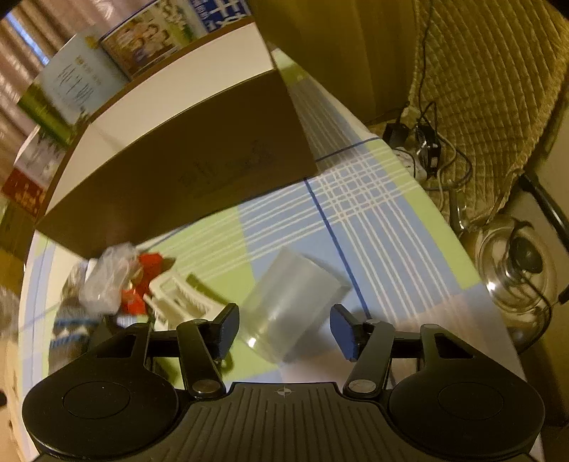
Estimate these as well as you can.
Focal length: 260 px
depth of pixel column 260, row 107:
7.0 inches
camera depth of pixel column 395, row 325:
6.7 inches
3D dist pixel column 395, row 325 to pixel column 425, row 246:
2.6 inches
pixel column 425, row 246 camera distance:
7.4 inches
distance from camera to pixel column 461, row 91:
17.9 inches
